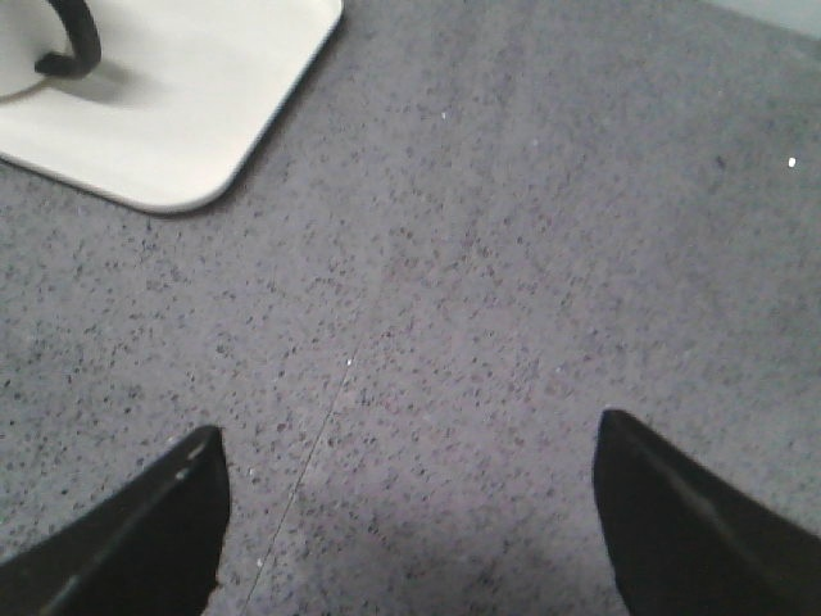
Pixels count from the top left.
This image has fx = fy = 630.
Prompt: Shift the hand to face the mug: how much over and up or down, in m? No need to be exact.
Response: Left by 0.19 m, then up by 0.08 m

Prompt: After a 0.1 m push forward along its pointing axis, is the end effector still shy of the mug?
Response: Yes

